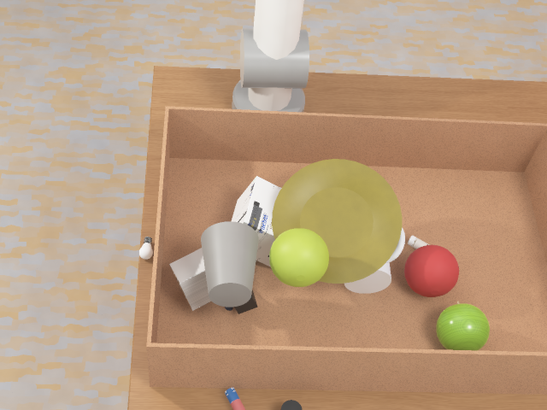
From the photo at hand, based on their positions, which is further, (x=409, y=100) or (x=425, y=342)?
(x=409, y=100)

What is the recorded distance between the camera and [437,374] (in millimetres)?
1110

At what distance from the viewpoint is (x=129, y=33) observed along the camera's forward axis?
2.52m

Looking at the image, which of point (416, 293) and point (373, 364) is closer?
point (373, 364)

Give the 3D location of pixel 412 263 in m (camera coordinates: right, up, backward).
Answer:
(0.200, -0.084, -1.204)

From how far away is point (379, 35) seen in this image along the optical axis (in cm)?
260.9

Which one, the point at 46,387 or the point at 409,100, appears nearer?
the point at 409,100

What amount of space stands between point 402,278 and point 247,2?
63.18 inches

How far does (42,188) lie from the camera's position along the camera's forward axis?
7.077 ft

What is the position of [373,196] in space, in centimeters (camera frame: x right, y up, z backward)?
(14.4, 1.3, -120.0)

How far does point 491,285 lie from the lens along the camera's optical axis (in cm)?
126.4

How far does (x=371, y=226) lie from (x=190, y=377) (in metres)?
0.33

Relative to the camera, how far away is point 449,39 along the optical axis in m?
2.62

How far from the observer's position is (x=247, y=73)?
4.276 ft

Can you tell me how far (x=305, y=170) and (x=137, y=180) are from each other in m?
1.06

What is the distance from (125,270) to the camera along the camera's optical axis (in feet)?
6.68

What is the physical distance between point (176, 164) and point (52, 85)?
3.786ft

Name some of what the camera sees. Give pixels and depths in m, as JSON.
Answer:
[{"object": "cube", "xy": [192, 278], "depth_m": 1.146}, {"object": "plate", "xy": [342, 215], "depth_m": 1.200}]
